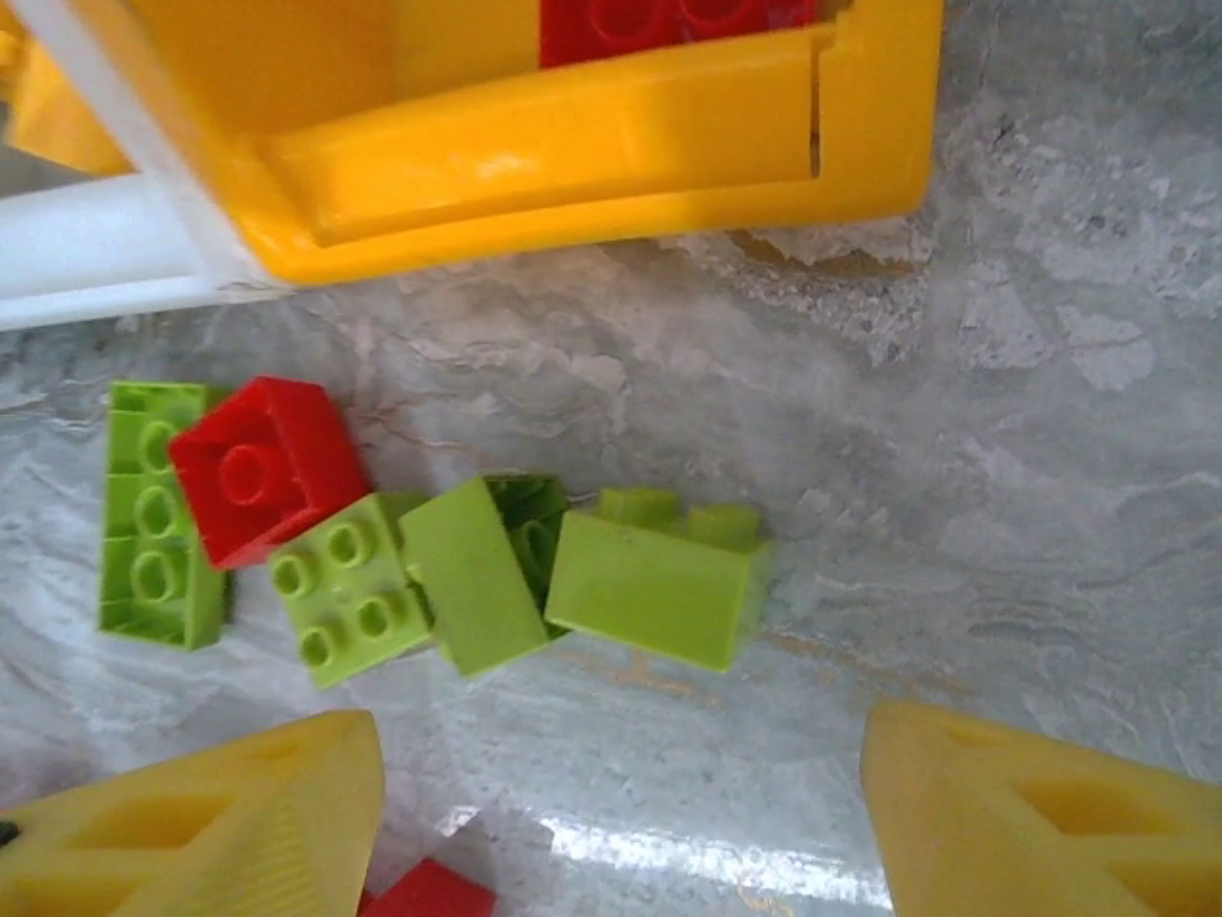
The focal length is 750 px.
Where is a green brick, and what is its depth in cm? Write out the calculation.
Position in the image: (354, 606)
Endpoints: (334, 515), (397, 655)
Apparent span = sqrt((397 - 334)^2 + (655 - 515)^2) = 154 px
Real span: about 3.2 cm
Distance from the camera = focal length * real span / apparent span = 750 * 3.2 / 154 = 15.6 cm
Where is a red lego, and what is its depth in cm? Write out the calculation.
Position in the image: (270, 467)
Endpoints: (191, 512), (341, 417)
Apparent span = sqrt((341 - 191)^2 + (512 - 417)^2) = 178 px
Real span: about 3.8 cm
Distance from the camera = focal length * real span / apparent span = 750 * 3.8 / 178 = 16.0 cm
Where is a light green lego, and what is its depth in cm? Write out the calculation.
Position in the image: (482, 539)
Endpoints: (465, 484), (534, 648)
Apparent span = sqrt((534 - 465)^2 + (648 - 484)^2) = 178 px
Real span: about 3.1 cm
Distance from the camera = focal length * real span / apparent span = 750 * 3.1 / 178 = 13.1 cm
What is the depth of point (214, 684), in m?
0.19
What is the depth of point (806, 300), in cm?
14.2
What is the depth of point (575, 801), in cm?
15.7
